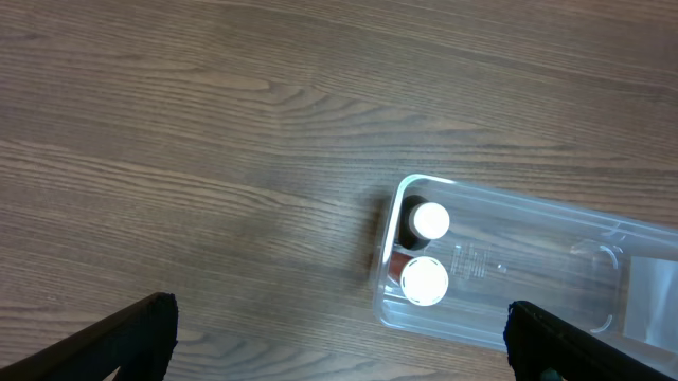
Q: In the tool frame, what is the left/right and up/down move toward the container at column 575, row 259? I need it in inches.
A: right: 10.9in, then down: 7.0in
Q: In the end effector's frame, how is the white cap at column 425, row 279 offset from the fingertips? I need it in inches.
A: right: 2.4in, then down: 3.5in, then forward: 4.7in
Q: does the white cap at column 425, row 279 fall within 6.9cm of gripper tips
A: nope
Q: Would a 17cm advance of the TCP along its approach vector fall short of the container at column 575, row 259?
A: yep
